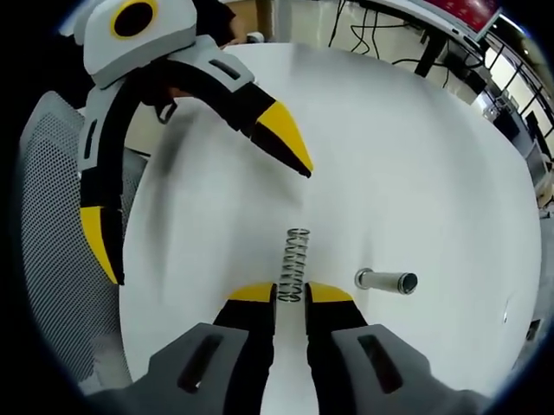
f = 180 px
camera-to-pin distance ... 84 mm
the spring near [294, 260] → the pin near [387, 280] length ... 64 mm
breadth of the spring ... 16 mm
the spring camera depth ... 123 mm
